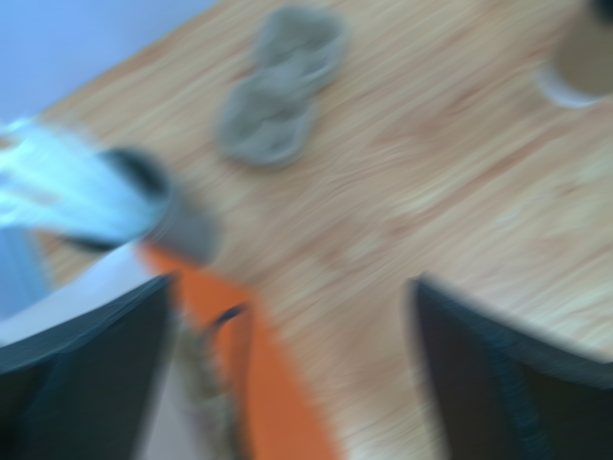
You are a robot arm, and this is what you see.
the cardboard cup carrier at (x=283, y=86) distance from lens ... 49.3 centimetres
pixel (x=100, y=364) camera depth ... 9.0 centimetres
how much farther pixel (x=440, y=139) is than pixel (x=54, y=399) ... 45.0 centimetres
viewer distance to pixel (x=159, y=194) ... 45.9 centimetres
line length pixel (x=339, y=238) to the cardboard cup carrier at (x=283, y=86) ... 19.3 centimetres
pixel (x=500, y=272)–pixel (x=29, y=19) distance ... 63.1 centimetres
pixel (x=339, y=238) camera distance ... 50.3 centimetres
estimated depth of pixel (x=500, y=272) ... 47.2 centimetres
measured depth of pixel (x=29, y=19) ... 49.1 centimetres
